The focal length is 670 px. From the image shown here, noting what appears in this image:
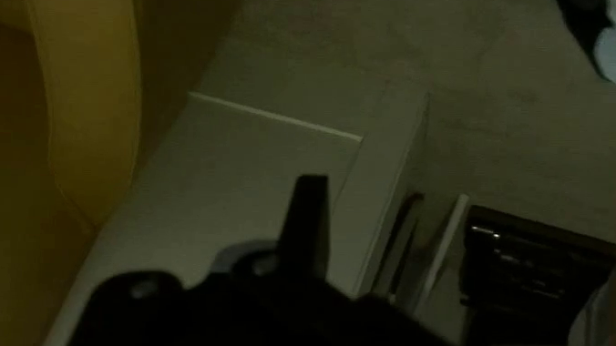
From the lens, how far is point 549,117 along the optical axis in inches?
55.60

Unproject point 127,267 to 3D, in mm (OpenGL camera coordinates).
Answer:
(-321, -168, -1259)

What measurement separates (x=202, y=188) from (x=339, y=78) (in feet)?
1.30

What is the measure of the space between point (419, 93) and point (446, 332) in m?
0.81

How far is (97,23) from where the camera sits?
2.288 ft

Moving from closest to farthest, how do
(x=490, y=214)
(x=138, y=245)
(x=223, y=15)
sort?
1. (x=223, y=15)
2. (x=138, y=245)
3. (x=490, y=214)

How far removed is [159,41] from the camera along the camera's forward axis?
2.533 feet

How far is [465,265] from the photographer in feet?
6.14

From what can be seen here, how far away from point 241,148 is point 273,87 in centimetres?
17.5

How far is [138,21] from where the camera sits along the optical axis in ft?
2.25

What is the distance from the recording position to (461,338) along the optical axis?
1.96 meters

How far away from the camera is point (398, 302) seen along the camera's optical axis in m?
1.79

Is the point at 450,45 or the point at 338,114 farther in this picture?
the point at 338,114

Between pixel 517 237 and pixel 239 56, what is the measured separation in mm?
842

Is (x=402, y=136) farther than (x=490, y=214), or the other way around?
(x=490, y=214)

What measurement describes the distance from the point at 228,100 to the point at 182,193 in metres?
0.26

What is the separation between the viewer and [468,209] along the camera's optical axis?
5.791 ft

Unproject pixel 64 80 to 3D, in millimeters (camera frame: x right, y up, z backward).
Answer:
(-283, 110, -814)

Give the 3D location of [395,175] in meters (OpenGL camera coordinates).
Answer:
(0.185, -0.005, -1.387)

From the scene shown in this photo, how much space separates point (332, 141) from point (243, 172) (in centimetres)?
19.9

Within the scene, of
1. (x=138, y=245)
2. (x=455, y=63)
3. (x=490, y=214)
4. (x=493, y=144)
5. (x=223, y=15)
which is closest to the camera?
(x=223, y=15)

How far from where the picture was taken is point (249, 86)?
1.51 meters

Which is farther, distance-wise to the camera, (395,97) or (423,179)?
(423,179)
